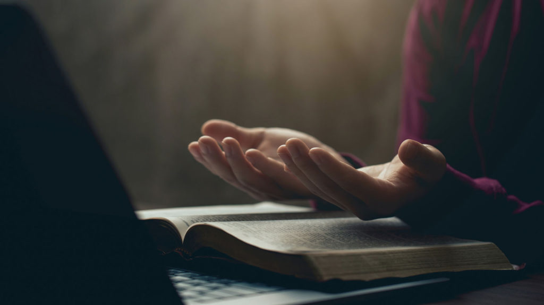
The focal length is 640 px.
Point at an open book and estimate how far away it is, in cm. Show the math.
Position in the image: (316, 243)
Edges: (136, 213), (512, 267)
Apparent span = sqrt((512 - 136)**2 + (267 - 213)**2) = 380 px
Physical span ~ 33.0 cm
Distance = focal length * physical span / apparent span = 640 * 33.0 / 380 = 55.6 cm
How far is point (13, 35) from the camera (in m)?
0.432
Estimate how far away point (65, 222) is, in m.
0.434
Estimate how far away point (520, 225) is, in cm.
67.0
